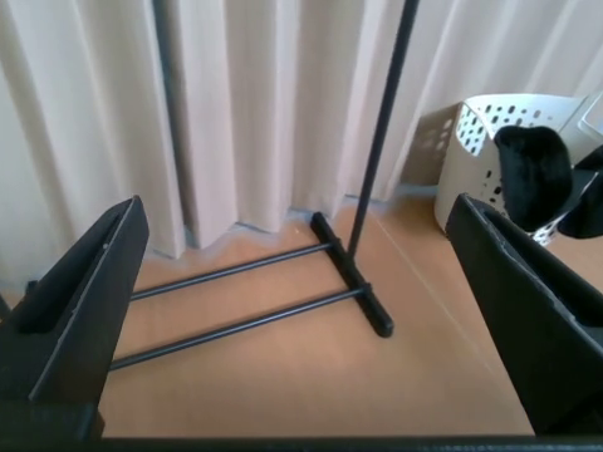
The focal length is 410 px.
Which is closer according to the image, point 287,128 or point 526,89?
point 287,128

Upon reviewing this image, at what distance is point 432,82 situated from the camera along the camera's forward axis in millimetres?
1118

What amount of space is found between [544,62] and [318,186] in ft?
2.308

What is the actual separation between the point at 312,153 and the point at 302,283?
33.9 centimetres

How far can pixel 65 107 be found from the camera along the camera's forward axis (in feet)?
2.373

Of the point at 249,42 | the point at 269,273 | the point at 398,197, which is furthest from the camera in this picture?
the point at 398,197

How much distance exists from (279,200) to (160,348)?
468 mm

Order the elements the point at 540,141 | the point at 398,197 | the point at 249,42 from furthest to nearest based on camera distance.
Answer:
the point at 398,197, the point at 540,141, the point at 249,42

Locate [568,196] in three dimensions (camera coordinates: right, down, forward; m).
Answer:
(0.548, -0.061, 0.890)

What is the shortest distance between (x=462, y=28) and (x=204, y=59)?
64.2 centimetres

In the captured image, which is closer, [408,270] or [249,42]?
[249,42]

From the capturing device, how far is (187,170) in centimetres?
90.4

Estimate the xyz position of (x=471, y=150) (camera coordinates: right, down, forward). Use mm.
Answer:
(441, -199, 1112)

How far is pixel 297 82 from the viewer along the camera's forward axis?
94.9 cm

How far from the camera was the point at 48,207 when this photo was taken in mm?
881

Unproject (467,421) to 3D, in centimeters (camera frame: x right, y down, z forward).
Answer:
(33.4, 39.6, 85.5)

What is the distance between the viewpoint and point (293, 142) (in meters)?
1.066

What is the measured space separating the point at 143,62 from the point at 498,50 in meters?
0.912

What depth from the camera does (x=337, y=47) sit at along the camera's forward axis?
0.879 meters

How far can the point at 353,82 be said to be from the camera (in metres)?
0.921

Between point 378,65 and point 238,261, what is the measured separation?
0.616m

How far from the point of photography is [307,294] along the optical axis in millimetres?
1054
